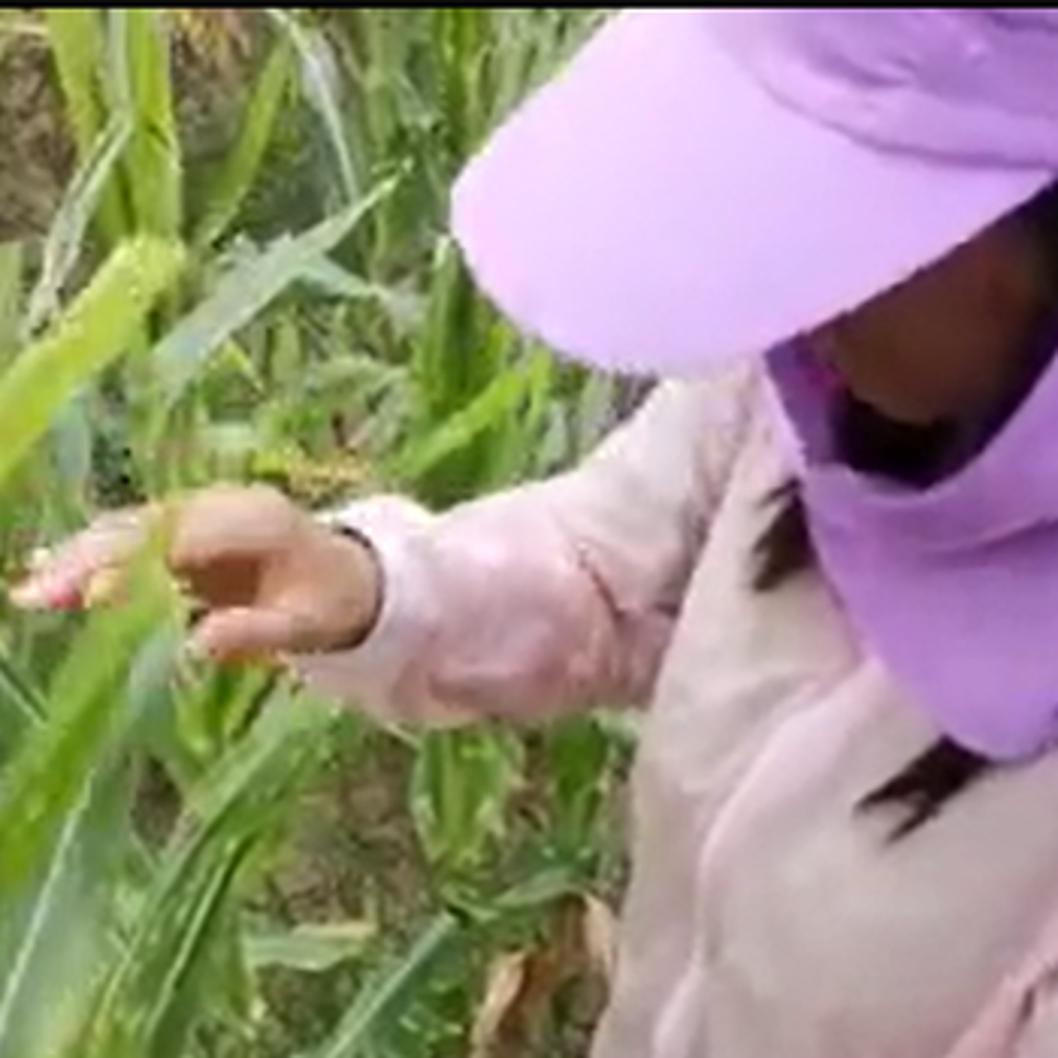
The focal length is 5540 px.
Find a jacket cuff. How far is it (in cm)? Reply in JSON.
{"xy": [391, 609], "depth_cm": 246.4}
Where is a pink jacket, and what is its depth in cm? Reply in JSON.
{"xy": [932, 1011], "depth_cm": 226.7}
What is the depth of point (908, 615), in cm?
215.9
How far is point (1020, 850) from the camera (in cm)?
220.0
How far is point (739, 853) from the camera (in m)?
2.286
